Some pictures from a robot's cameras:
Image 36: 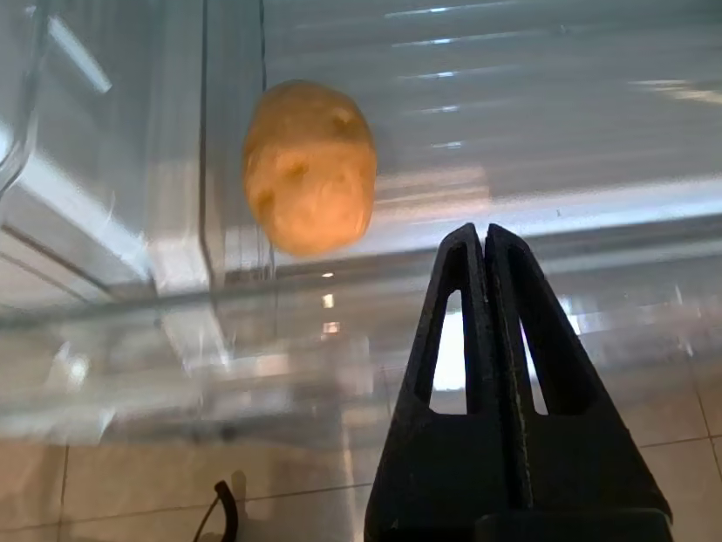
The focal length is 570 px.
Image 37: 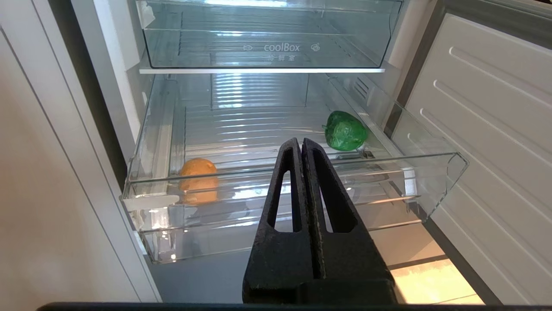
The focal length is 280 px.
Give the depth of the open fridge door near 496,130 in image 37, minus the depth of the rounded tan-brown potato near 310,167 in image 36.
0.109 m
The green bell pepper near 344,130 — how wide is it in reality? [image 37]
around 0.088 m
